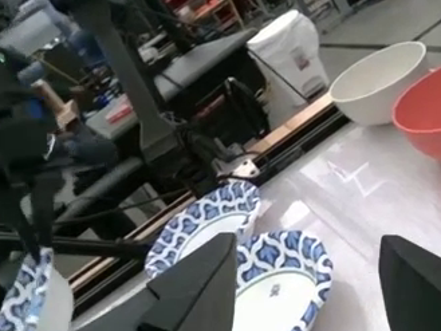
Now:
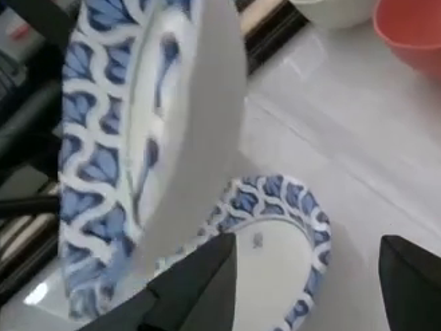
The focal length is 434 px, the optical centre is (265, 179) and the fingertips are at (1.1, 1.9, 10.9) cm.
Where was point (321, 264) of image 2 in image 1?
[319, 299]
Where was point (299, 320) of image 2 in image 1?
out of view
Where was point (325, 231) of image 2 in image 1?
[327, 273]
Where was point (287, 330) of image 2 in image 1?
out of view
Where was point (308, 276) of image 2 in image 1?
[307, 309]
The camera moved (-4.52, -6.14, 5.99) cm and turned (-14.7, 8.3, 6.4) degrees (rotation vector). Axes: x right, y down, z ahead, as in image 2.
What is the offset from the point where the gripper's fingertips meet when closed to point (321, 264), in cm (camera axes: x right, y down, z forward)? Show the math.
Same point in image 1: (319, 299)
Lens distortion: small
Corrected for the turn = (319, 299) rotated by (14.7, -8.3, -6.4) degrees = (261, 181)
Disparity in y = 181 - 264 = -83 px
Pixels from centre = 181 - 179 = 2 px
Depth = (focal length * move down - pixels from centre * move ahead) / disparity = (434 * (-6.14) - 2 * 5.99) / (-83) = (-2664.76 - 11.98) / (-83) = -2676.74 / (-83) = 32.2 cm
Right of the camera = (x - centre x) * depth / focal length = (321 - 265) * 32.2 / 434 = 4.2 cm
Down from the camera = (y - centre y) * depth / focal length = (264 - 179) * 32.2 / 434 = 6.3 cm
Offset = (right, down, depth) - fingertips = (4.2, 6.3, 32.2) - (1.1, 1.9, 10.9) = (3.1, 4.4, 21.3) cm
Would closing now pinch that exact spot? no
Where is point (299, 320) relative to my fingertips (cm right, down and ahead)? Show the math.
Same point in image 1: out of view, so can't triangulate
Depth ~ 30.6 cm
Right of the camera = (x - centre x) * depth / focal length = (299 - 265) * 30.6 / 434 = 2.4 cm
Down from the camera = (y - centre y) * depth / focal length = (320 - 179) * 30.6 / 434 = 9.9 cm
Offset = (right, down, depth) - fingertips = (2.4, 9.9, 30.6) - (1.1, 1.9, 10.9) = (1.3, 8.0, 19.7) cm
Would closing now pinch that exact spot? no
